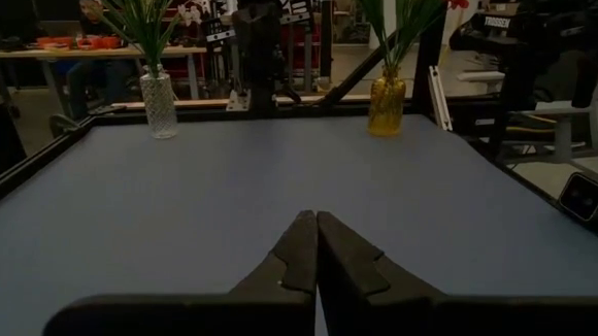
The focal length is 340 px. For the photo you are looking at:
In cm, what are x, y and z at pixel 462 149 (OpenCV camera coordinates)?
(28.5, -3.1, 58.9)

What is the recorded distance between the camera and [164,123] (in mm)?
614

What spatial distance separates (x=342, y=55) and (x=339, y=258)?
5.605m

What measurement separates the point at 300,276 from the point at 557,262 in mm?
384

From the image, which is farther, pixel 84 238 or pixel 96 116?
pixel 96 116

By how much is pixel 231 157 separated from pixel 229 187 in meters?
0.102

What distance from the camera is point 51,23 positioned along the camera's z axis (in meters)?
2.704

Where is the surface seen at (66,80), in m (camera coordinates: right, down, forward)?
(-2.180, -0.817, 3.046)

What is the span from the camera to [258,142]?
619 millimetres

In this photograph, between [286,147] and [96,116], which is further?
[96,116]

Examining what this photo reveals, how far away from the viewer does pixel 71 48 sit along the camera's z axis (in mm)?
2555

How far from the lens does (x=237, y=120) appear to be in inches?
28.94

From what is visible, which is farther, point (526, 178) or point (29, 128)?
point (29, 128)

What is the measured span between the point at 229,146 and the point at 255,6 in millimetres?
240

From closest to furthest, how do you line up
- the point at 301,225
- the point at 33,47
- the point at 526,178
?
1. the point at 301,225
2. the point at 526,178
3. the point at 33,47

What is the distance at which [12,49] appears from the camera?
8.685 feet

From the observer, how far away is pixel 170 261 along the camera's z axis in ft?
1.103

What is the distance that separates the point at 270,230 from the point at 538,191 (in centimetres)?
36.7

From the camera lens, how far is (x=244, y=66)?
2.288 ft

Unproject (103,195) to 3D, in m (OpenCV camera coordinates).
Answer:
(-0.271, 0.038, 0.452)

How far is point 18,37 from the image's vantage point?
2830 mm

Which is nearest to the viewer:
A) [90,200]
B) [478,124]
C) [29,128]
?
[90,200]

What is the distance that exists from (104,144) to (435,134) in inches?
24.91
